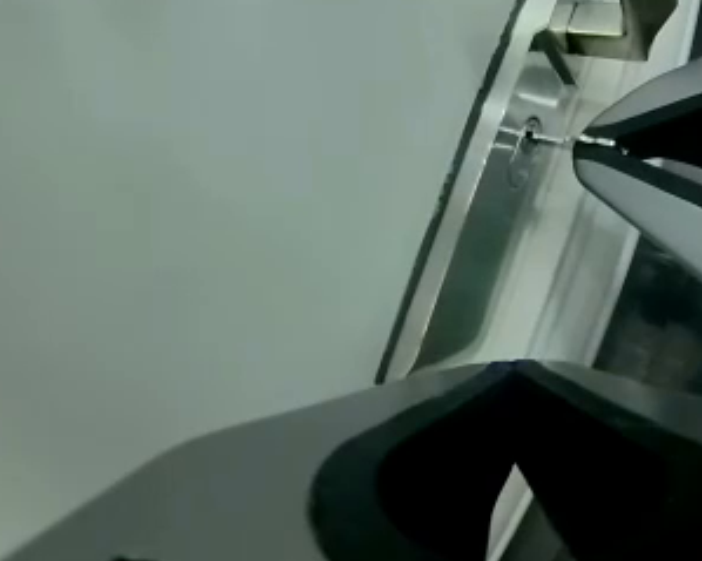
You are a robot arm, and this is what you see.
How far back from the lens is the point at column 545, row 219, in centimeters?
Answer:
18.8 centimeters
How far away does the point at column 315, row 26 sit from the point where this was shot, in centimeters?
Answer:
8.6 centimeters
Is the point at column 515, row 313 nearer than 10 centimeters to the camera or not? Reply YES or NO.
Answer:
NO
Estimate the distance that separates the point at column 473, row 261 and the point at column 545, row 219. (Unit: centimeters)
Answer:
6.9 centimeters
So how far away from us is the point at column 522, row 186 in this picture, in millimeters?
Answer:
162 millimeters
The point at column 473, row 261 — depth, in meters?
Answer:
0.161 meters
